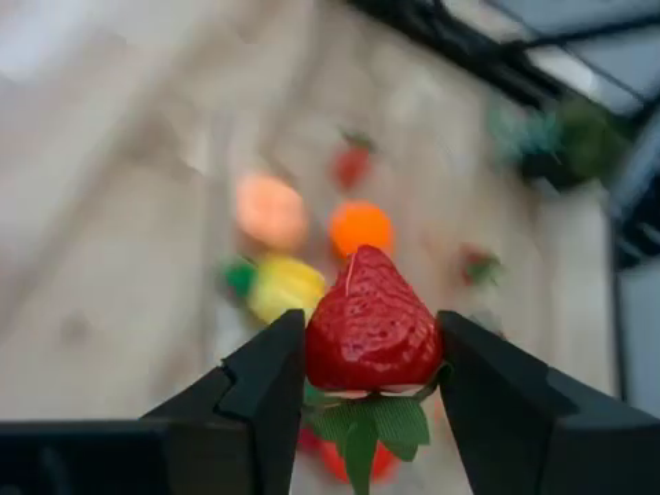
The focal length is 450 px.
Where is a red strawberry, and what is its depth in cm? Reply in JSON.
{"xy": [374, 345], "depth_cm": 9.0}
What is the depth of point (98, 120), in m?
0.35
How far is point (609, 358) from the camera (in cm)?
43.7
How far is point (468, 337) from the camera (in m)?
0.09
